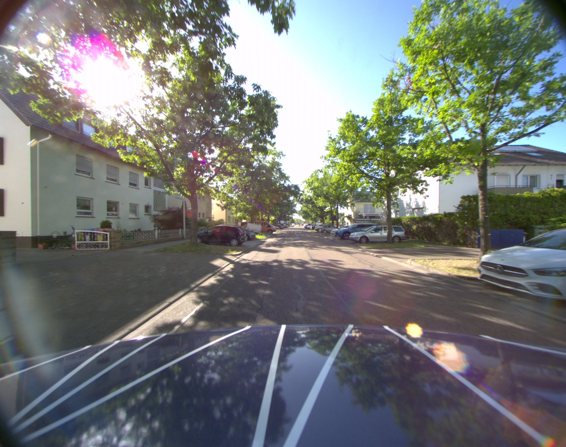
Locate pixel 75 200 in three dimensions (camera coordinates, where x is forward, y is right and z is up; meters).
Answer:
(12.93, -13.59, 1.65)

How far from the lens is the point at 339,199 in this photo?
25.9m

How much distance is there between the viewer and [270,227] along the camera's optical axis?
33111 millimetres

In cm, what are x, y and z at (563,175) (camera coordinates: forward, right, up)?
(1802, 2533, 455)

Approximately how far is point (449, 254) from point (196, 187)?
14.5 m

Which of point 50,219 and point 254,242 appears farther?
point 254,242

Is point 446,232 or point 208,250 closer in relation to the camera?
point 208,250

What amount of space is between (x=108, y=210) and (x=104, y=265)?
11.3 meters

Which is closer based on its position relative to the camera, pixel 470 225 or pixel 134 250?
pixel 134 250

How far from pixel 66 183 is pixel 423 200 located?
29046mm

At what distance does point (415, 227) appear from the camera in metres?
16.9

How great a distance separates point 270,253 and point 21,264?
9966 millimetres

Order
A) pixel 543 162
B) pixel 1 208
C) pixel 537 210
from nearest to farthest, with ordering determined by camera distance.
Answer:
pixel 1 208 → pixel 537 210 → pixel 543 162

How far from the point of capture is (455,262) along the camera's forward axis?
8310 mm

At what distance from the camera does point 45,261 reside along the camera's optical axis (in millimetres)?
8033

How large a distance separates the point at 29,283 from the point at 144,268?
8.59ft

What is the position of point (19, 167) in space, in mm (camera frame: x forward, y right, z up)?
(10715, -14249, 3138)

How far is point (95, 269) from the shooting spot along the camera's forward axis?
699 cm

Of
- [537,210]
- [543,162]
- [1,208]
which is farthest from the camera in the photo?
[543,162]

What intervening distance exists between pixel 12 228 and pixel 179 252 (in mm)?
9233

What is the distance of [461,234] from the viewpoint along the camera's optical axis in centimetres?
1254

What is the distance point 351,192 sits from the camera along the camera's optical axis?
26.2m

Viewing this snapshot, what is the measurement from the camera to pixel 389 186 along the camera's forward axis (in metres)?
13.8
